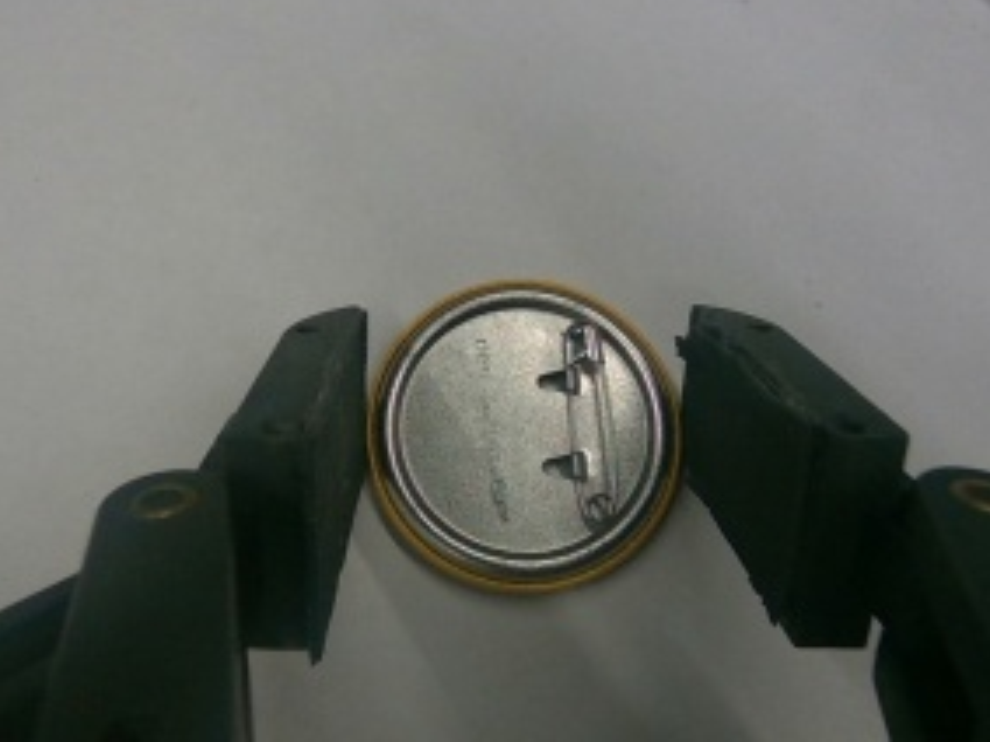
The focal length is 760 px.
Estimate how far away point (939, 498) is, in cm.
6.3
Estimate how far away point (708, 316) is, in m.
0.093
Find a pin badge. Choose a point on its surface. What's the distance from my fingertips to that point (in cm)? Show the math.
Where the fingertips would meet: at (517, 365), depth ≈ 11.2 cm
Pin badge: at (522, 435), depth ≈ 11.1 cm
Forward = object depth − fingertip depth = 11.1 − 11.2 = -0.1 cm
Right of the fingertips ≈ 0.1 cm
Down from the fingertips ≈ 1.0 cm
Distance = √(forward² + right² + down²) = √((-0.1)² + 0.1² + 1.0²) = 1.0 cm
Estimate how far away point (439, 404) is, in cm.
11.2
